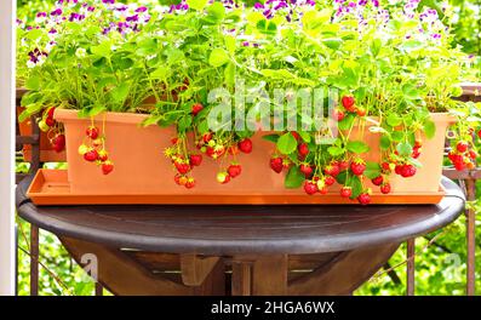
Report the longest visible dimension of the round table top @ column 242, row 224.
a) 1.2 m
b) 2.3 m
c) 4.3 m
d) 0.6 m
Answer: d
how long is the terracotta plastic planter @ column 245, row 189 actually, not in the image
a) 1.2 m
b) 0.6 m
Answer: b
